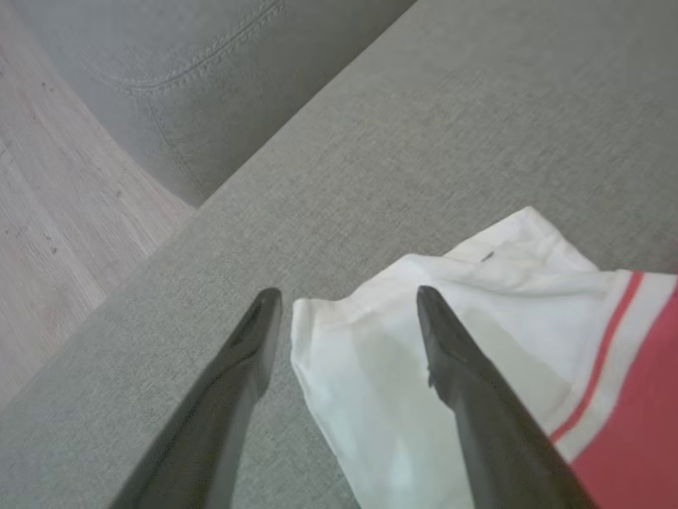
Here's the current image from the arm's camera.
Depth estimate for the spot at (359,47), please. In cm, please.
31.5
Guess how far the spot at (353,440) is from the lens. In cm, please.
13.0
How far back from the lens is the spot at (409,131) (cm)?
18.4
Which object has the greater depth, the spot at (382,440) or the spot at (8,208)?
spot at (8,208)
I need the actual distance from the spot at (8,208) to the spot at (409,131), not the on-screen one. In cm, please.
85.9
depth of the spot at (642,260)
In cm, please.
14.0
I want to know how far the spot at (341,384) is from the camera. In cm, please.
13.4
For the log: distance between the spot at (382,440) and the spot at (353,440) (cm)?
1.1
